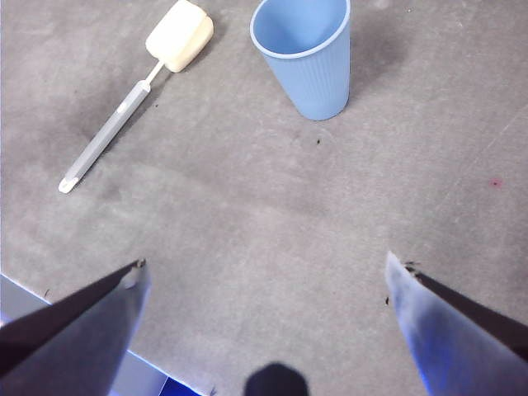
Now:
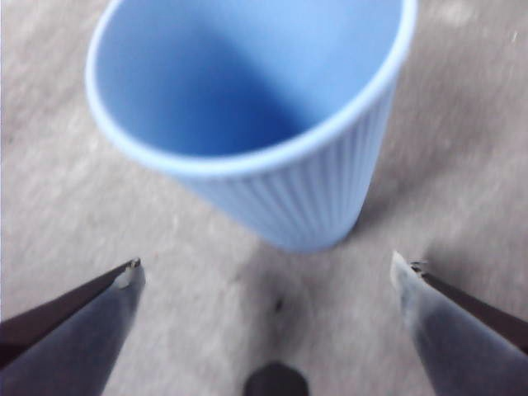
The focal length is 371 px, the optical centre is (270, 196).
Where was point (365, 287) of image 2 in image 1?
[355, 125]
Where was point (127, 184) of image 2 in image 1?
[231, 111]
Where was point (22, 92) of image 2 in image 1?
[154, 81]
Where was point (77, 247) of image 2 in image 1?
[214, 143]
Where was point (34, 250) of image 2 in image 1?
[191, 150]
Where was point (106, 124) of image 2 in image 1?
[267, 50]
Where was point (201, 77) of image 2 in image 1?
[278, 42]
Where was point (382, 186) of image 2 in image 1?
[356, 85]
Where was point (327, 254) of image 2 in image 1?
[336, 117]
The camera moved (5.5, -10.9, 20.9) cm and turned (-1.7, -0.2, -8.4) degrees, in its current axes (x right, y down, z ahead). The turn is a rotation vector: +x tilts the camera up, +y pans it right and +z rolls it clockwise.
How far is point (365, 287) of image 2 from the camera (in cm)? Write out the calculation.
Match in image 1: (355, 125)
Lens distortion: small
Corrected for the turn = (355, 125) rotated by (1.7, 0.2, 8.4) degrees = (367, 127)
Parallax in y = 127 - 287 = -160 px
Pixels from centre = 127 - 196 = -69 px
Depth = (focal length · move down - pixels from centre · move ahead) / parallax = (371 · (-10.9) - (-69) · 20.9) / (-160) = (-4043.9 - (-1442.1)) / (-160) = -2601.8 / (-160) = 16.3 cm
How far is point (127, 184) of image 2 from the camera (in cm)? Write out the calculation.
Match in image 1: (231, 111)
Lens distortion: small
Corrected for the turn = (231, 111) rotated by (1.7, 0.2, 8.4) degrees = (246, 95)
Parallax in x = 246 - 127 = 119 px
Pixels from centre = 246 - 270 = -24 px
Depth = (focal length · move right - pixels from centre · move ahead) / parallax = (371 · 5.5 - (-24) · 20.9) / 119 = (2040.5 - (-501.6)) / 119 = 2542.1 / 119 = 21.4 cm
